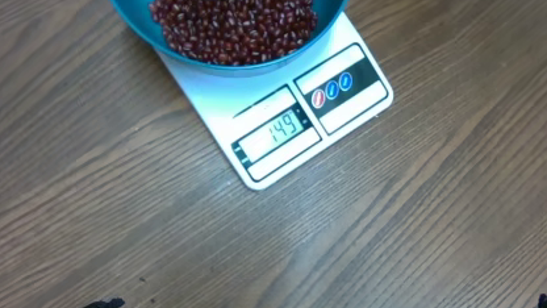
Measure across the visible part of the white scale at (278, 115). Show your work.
Physical size ≈ 15.1 cm
Edges: (207, 125), (354, 28)
Apparent size = √((354 − 207)² + (125 − 28)²) = 176 px
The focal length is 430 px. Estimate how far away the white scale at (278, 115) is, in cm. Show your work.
Distance from the camera = focal length × physical size / apparent size = 430 × 15.1 / 176 = 36.9 cm
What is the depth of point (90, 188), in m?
0.342
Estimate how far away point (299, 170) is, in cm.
37.2
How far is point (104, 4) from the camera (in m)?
0.362
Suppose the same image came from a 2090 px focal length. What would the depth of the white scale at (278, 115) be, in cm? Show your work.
Distance from the camera = focal length × physical size / apparent size = 2090 × 15.1 / 176 = 179.3 cm
